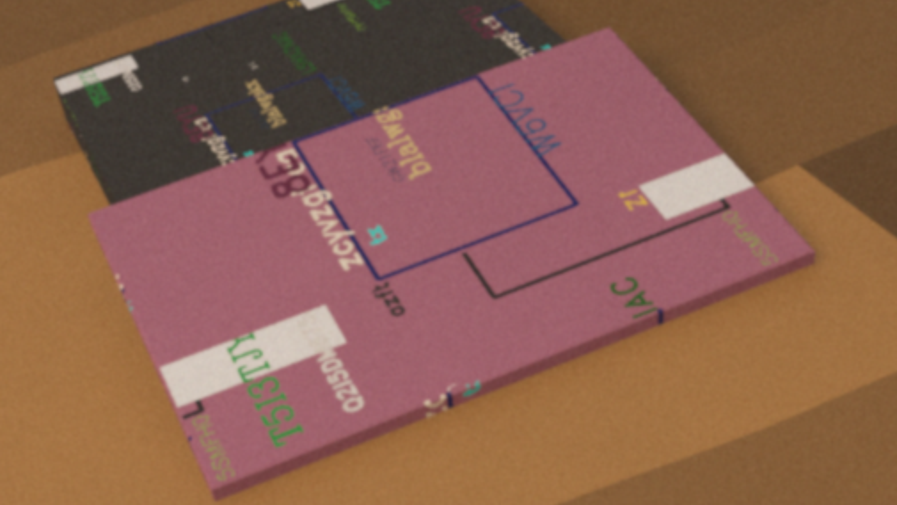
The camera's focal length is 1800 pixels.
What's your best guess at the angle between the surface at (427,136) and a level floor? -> 9°
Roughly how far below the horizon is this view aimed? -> 35°
